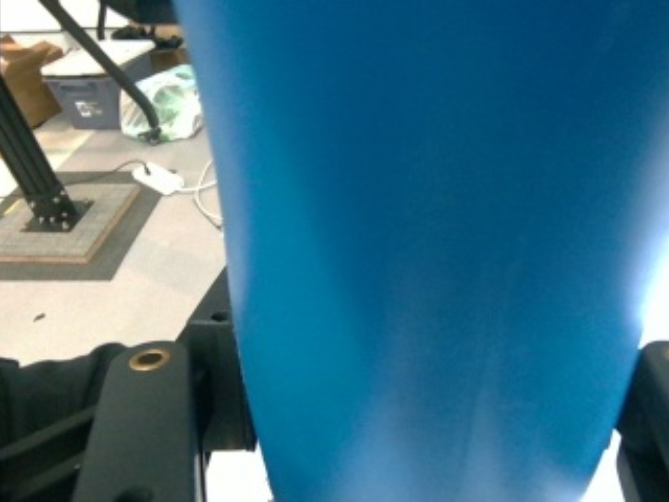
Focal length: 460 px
Prompt: Quick sanity check: the bare blue wall at (427, 241) more than 60 mm out from the camera?
Response: no

Prompt: Ranking the spot at pixel (11, 239) and the spot at pixel (546, 364) by distance from the camera, which comes out farther? Tell me briefly.
Response: The spot at pixel (11, 239), by depth.

Prompt: Check whether the distance from the camera to the spot at pixel (28, 448) is below 28 mm.
Response: no

Prompt: Along the viewing direction, how far away is the spot at pixel (373, 463)? Answer in a sentence.
Response: I'd estimate 62 mm.

Prompt: From the camera's point of view, which is nearer: the spot at pixel (86, 141) or the spot at pixel (141, 335)? Answer in a sentence.
Response: Pretty sure it's the spot at pixel (141, 335).

